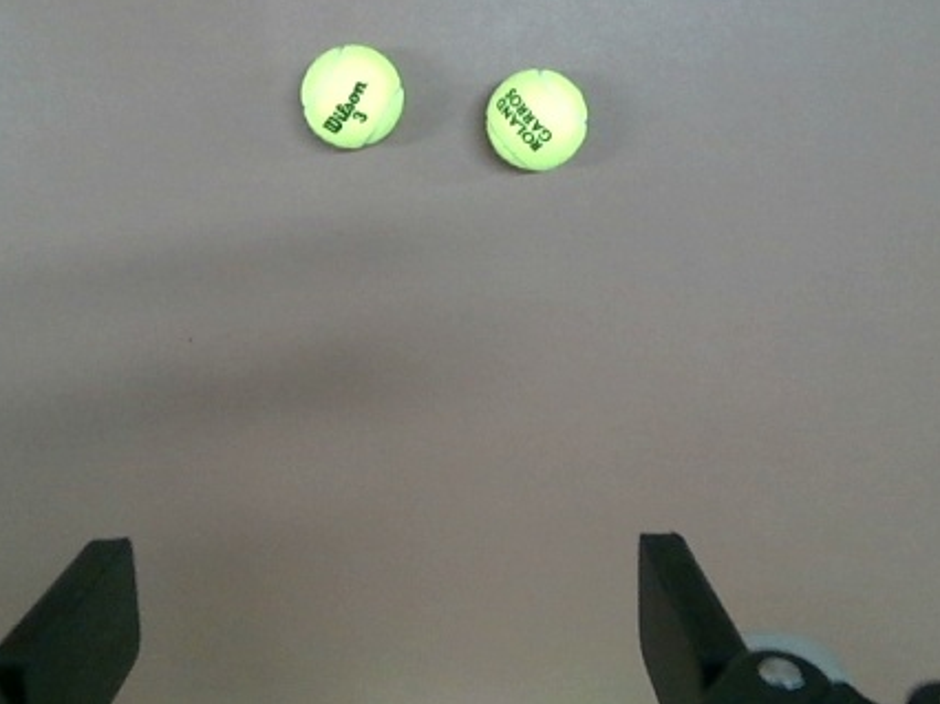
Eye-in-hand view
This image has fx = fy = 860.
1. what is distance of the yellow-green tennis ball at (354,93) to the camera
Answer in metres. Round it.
0.55
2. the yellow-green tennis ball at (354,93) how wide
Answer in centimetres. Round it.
7
